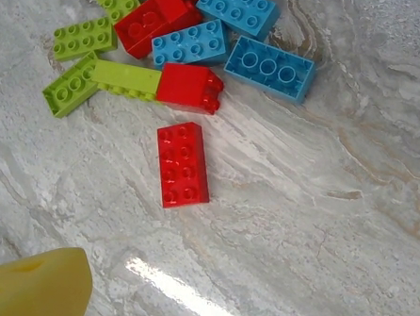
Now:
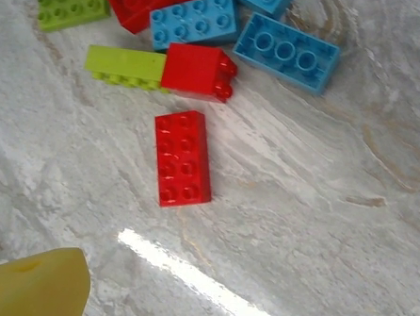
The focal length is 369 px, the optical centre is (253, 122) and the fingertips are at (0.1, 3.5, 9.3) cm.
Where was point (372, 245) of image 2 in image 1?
[352, 234]
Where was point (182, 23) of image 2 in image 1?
[179, 47]
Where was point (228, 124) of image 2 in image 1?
[222, 133]
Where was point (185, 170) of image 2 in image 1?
[185, 174]
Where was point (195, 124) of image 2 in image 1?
[193, 135]
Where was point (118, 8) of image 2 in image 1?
[123, 37]
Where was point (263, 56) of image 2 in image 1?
[249, 72]
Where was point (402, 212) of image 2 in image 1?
[376, 203]
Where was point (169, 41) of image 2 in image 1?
[167, 62]
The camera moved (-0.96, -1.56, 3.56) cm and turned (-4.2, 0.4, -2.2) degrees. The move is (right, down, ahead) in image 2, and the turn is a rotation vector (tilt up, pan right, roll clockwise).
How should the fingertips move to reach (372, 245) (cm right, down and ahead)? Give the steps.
Same point in image 1: (352, 234)
Lens distortion: small
Without the rotation = (352, 234) rotated by (4.2, -0.4, 2.2) degrees = (344, 208)
Disparity in y = 208 − 245 = -37 px
Pixels from centre = 208 − 122 = 86 px
Depth = (focal length × move down − pixels from centre × move ahead) / disparity = (369 × (-1.56) − 86 × 3.56) / (-37) = (-575.64 − 306.16) / (-37) = -881.8 / (-37) = 23.8 cm
Right of the camera = (x − centre x) × depth / focal length = (372 − 253) × 23.8 / 369 = 7.7 cm
Down from the camera = (y − centre y) × depth / focal length = (245 − 122) × 23.8 / 369 = 7.9 cm
Offset = (right, down, depth) − fingertips = (7.7, 7.9, 23.8) − (0.1, 3.5, 9.3) = (7.6, 4.4, 14.5) cm
Is that point where the fingertips would close? no
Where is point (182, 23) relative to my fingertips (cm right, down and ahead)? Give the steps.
Same point in image 1: (179, 47)
Lens distortion: small
Without the rotation = (179, 47) rotated by (4.2, -0.4, 2.2) degrees = (178, 15)
Disparity in y = 15 − 23 = -8 px, too small to triangulate
Depth ≈ 26.7 cm
Right of the camera = (x − centre x) × depth / focal length = (182 − 253) × 26.7 / 369 = -5.1 cm
Down from the camera = (y − centre y) × depth / focal length = (23 − 122) × 26.7 / 369 = -7.2 cm
Offset = (right, down, depth) − fingertips = (-5.1, -7.2, 26.7) − (0.1, 3.5, 9.3) = (-5.2, -10.7, 17.4) cm
Is that point where the fingertips would close? no
